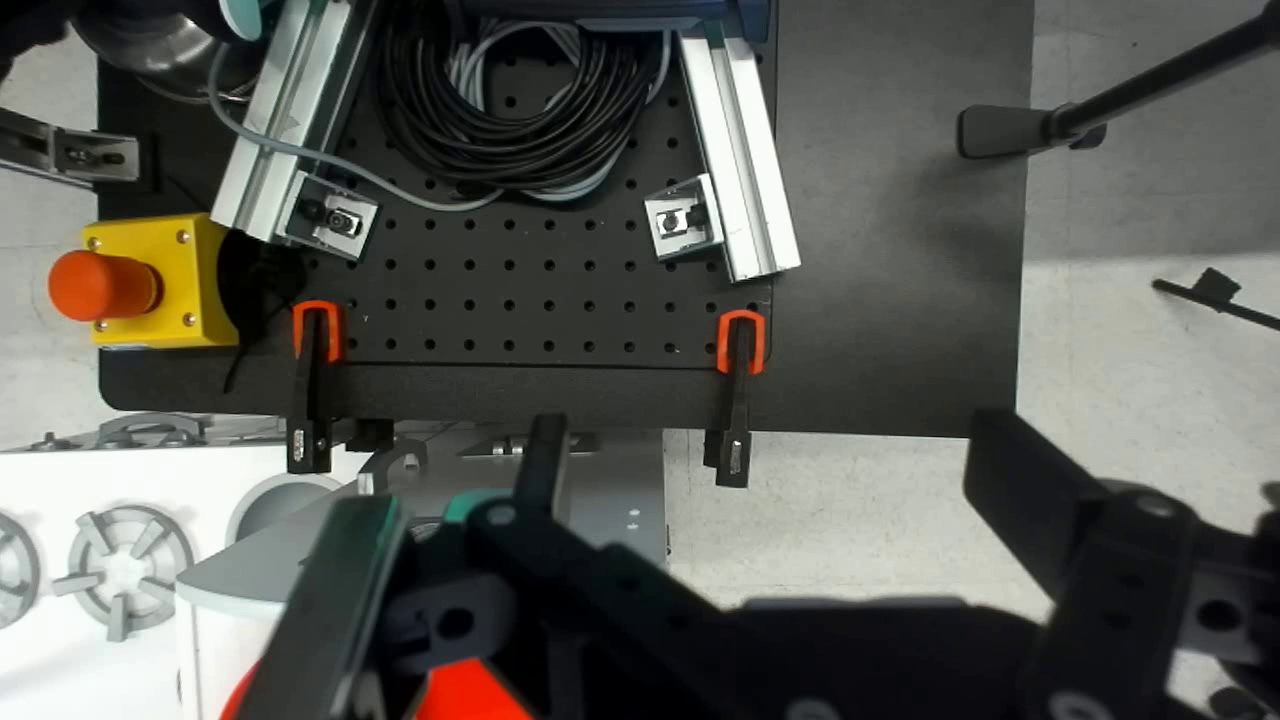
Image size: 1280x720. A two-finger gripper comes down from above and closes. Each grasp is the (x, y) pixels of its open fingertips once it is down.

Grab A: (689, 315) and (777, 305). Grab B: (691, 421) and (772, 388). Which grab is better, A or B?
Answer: B

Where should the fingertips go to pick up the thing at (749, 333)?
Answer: [[704, 394], [761, 395]]

